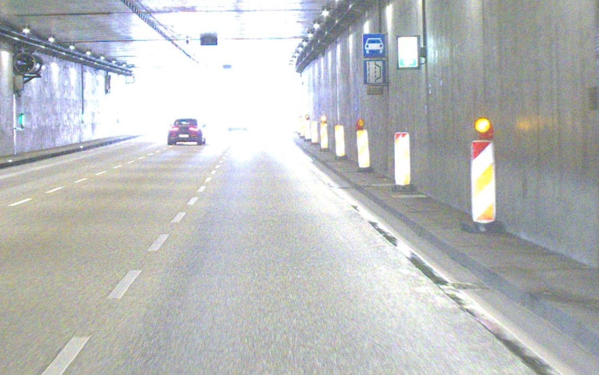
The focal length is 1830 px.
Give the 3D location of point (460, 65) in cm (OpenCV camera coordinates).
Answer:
(271, -203, 3069)

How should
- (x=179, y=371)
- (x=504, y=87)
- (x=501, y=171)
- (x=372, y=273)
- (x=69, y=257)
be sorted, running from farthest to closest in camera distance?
(x=504, y=87) → (x=501, y=171) → (x=69, y=257) → (x=372, y=273) → (x=179, y=371)

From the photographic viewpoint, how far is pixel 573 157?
19416mm

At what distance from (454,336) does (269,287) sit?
3.94 metres

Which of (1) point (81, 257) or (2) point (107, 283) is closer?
(2) point (107, 283)

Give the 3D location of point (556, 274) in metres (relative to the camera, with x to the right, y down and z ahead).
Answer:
(2.31, 0.78, 16.54)

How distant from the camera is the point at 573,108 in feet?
63.5

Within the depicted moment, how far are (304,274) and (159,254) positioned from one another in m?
3.18

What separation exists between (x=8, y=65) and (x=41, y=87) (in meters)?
9.23

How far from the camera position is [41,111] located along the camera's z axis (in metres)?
73.8

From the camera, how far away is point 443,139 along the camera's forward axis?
113 ft

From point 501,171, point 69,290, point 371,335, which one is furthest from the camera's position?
point 501,171

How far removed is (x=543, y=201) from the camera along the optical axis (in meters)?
21.6

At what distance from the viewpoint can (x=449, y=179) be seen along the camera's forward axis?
3298 cm

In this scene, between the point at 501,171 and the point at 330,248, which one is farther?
the point at 501,171

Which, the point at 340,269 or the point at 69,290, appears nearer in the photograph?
the point at 69,290

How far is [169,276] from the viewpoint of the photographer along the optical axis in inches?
712

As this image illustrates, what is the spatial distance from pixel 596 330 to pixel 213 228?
13.2m

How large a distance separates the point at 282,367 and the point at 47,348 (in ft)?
6.03

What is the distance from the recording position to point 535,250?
1943 cm

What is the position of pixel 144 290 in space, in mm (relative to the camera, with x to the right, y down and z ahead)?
(-1421, 936, 16738)

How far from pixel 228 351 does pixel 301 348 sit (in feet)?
1.82

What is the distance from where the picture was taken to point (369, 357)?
12.1 metres
